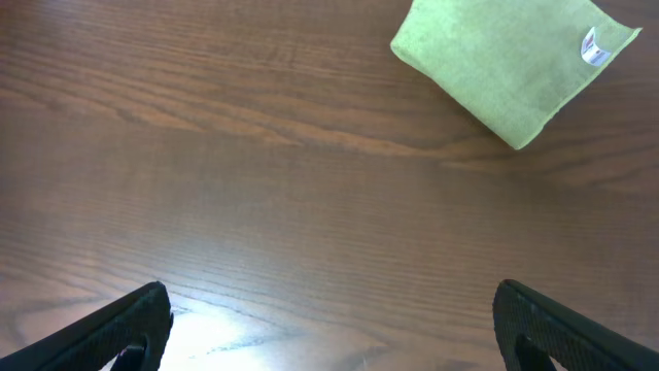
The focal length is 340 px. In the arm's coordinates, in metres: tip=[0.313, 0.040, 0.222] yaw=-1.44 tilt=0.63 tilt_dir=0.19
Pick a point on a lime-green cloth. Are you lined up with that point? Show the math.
Lime-green cloth: pixel (495, 49)
Spot straight below the gripper: (337, 268)
Gap right in the picture ≈ 0.161 m
Gap up in the picture ≈ 0.216 m
Picture right, in the arm's axes = (cos(yaw), sin(yaw)) = (cos(-1.44), sin(-1.44)) = (0.130, -0.991)
Picture up, in the arm's axes = (-sin(yaw), cos(yaw)) = (0.991, 0.130)
Move = gap right × picture right + gap up × picture up = 0.161 × (0.130, -0.991) + 0.216 × (0.991, 0.130) = (0.235, -0.131) m
New position = tip + move = (0.313, 0.040) + (0.235, -0.131) = (0.548, -0.091) m
Distance to move = √(0.235² + (-0.131)²) = 0.269 m
Lined up (within 0.02 m)? 0.269 ≥ 0.02, so no
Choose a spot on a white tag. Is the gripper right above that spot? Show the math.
White tag: pixel (595, 56)
Spot straight below the gripper: (337, 268)
Gap right in the picture ≈ 0.264 m
Gap up in the picture ≈ 0.212 m
Picture right, in the arm's axes = (cos(yaw), sin(yaw)) = (cos(-1.44), sin(-1.44)) = (0.130, -0.991)
Picture up, in the arm's axes = (-sin(yaw), cos(yaw)) = (0.991, 0.130)
Move = gap right × picture right + gap up × picture up = 0.264 × (0.130, -0.991) + 0.212 × (0.991, 0.130) = (0.244, -0.234) m
New position = tip + move = (0.313, 0.040) + (0.244, -0.234) = (0.557, -0.194) m
Distance to move = √(0.244² + (-0.234)²) = 0.338 m
Lined up (within 0.02 m)? 0.338 ≥ 0.02, so no
